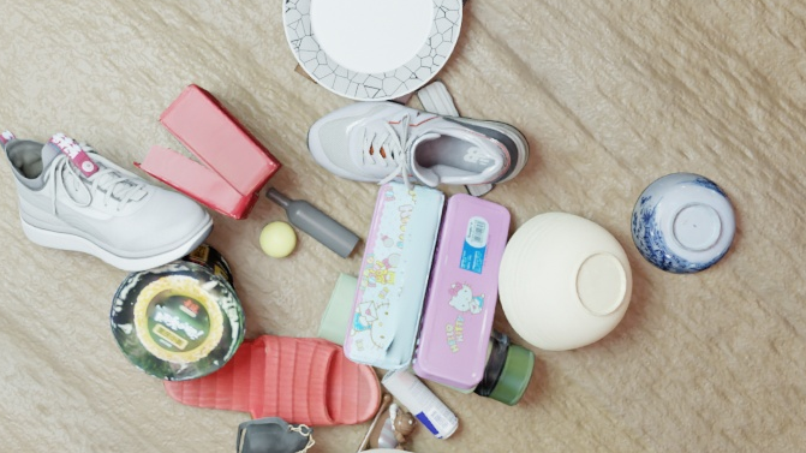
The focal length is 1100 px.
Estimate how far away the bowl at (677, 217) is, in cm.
119.2
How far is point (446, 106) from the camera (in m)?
1.205
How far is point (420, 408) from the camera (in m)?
1.211
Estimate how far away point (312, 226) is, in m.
1.201
